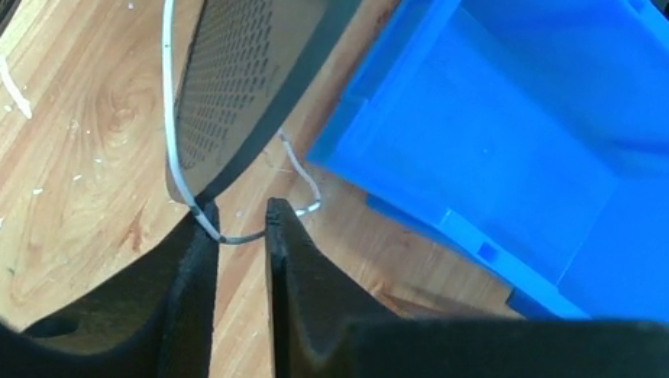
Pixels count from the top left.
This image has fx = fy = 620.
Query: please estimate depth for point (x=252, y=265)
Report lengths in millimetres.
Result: It's about 372 millimetres away.
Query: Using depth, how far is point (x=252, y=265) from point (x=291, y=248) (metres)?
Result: approx 0.267 metres
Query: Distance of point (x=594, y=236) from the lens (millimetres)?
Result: Around 465 millimetres.
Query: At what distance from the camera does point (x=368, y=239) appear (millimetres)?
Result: Close to 401 millimetres.
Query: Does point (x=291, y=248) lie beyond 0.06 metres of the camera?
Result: yes
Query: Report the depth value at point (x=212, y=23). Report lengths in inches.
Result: Roughly 6.4 inches from the viewpoint.
